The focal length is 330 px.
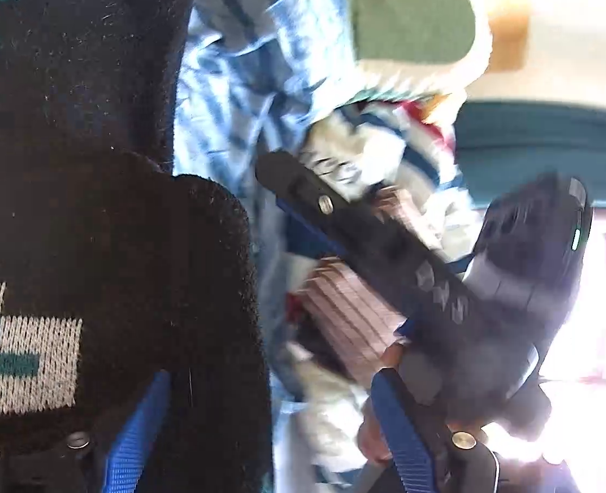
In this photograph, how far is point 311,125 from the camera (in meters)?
0.44

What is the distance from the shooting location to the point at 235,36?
27.5 centimetres

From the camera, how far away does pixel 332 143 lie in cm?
42.9

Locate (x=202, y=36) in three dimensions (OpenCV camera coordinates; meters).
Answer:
(-0.090, -0.206, 0.266)

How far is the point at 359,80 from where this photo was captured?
43.4cm

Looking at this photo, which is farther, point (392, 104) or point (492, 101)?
point (492, 101)

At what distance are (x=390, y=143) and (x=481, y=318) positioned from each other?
16.70 inches

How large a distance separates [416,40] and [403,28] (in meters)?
0.03

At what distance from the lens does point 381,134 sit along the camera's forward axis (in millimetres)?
467

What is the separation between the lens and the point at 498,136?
978 millimetres

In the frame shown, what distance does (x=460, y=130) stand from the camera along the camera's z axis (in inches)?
41.55

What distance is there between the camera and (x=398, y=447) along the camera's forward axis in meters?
0.08

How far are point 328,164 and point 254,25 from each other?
191 mm

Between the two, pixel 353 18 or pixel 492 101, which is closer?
pixel 353 18

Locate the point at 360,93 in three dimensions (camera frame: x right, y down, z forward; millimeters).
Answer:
(88, -227, 457)

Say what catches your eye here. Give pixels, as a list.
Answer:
- black sock (75, 260)

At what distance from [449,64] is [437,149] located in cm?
16.5
